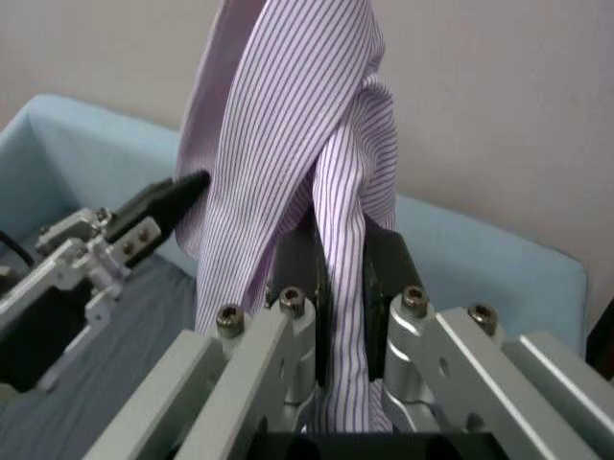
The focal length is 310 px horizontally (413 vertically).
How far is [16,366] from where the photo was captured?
21.0cm

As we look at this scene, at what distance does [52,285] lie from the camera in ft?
0.689

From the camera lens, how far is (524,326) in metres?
0.523

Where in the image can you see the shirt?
[338, 192]

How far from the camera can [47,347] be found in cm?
22.2

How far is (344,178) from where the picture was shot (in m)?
0.118
